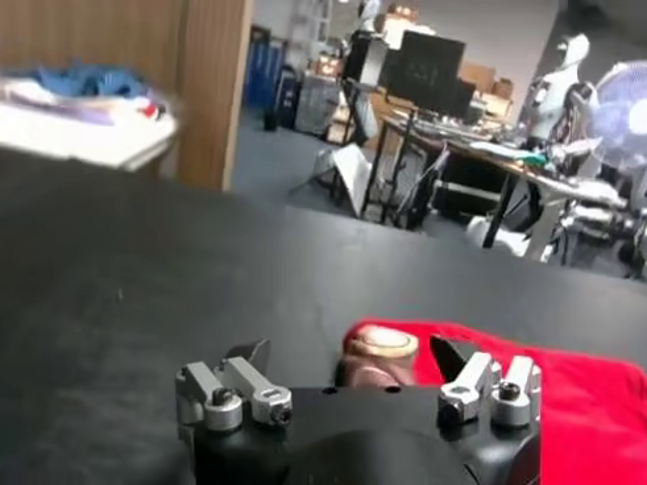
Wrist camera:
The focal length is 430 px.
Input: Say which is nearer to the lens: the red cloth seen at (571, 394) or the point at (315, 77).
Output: red cloth seen at (571, 394)
